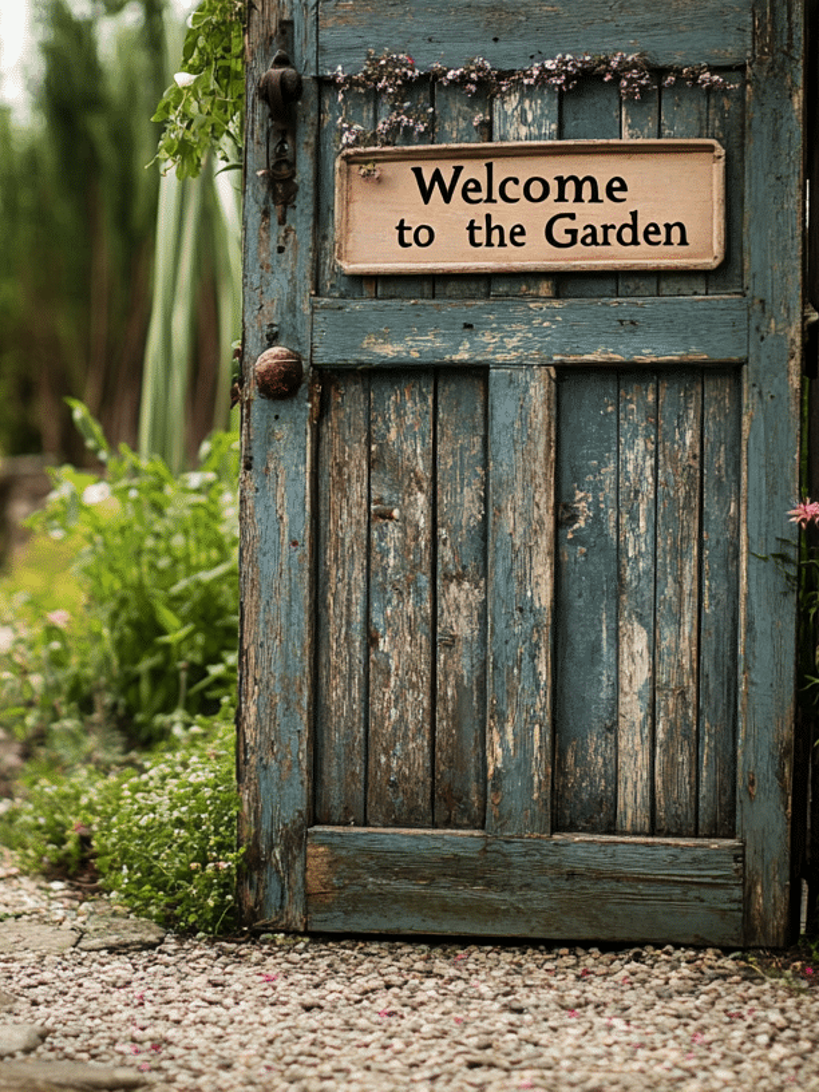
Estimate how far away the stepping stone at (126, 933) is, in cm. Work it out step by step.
Edges: (79, 937), (165, 937)
Real size ≈ 17.4 cm
Apparent size = 165 − 79 = 86 px
Focal length ≈ 1340 px
Distance from the camera = focal length × real size / apparent size = 1340 × 17.4 / 86 = 271.1 cm
